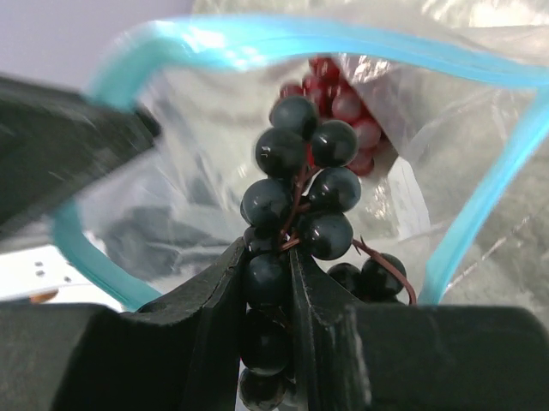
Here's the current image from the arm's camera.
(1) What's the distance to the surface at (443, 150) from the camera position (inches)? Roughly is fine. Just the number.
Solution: 10
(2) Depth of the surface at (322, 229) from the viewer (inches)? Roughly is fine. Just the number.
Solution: 5
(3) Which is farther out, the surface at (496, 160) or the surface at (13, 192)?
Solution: surface at (496, 160)
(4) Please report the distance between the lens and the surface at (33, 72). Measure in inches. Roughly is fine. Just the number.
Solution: 19
